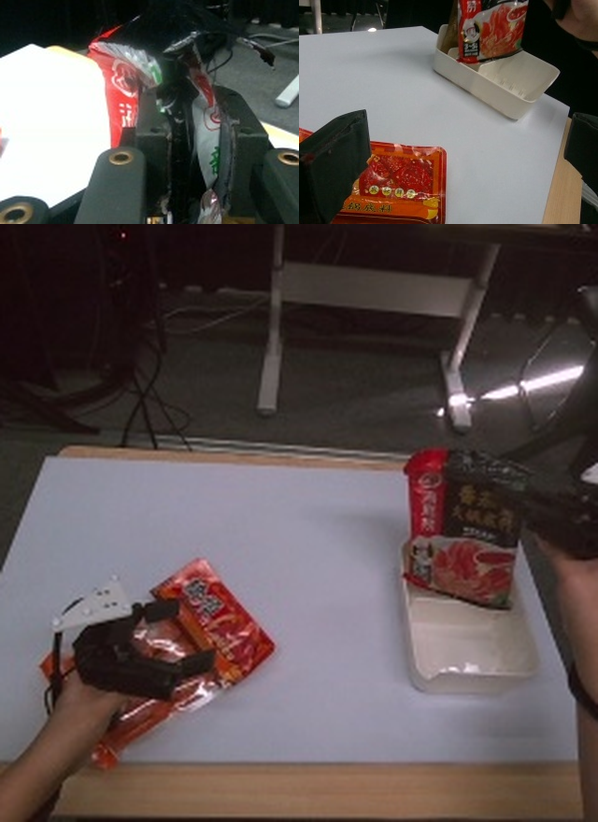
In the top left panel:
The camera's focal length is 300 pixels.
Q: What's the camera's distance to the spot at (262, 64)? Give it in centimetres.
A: Around 175.4 centimetres.
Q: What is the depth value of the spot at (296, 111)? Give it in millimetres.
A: Roughly 1409 millimetres.
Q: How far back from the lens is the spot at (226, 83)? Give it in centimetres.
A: It's 164.9 centimetres away.
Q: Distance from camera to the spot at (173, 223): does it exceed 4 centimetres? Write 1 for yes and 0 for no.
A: 1
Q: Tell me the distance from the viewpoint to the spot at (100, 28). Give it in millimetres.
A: Roughly 1702 millimetres.
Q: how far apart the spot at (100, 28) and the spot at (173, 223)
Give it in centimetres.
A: About 171.6 centimetres, straight-line.
